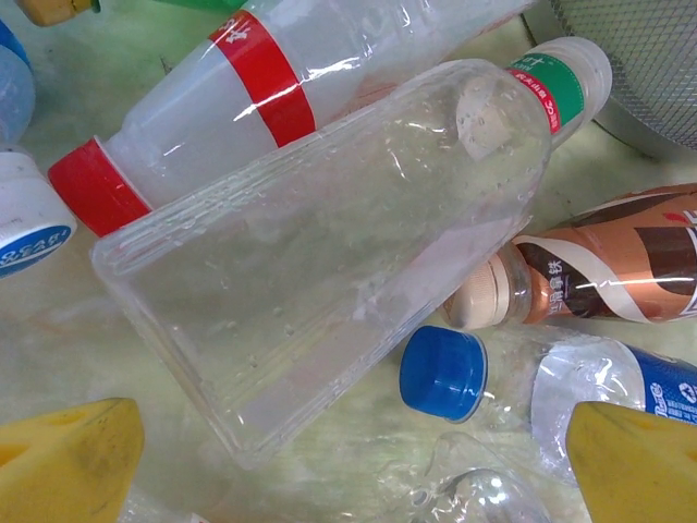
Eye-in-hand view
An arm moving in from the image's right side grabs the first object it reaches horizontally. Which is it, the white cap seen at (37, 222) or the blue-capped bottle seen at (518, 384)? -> The blue-capped bottle.
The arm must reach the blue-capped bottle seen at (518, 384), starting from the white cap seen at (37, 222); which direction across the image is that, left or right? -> Right.
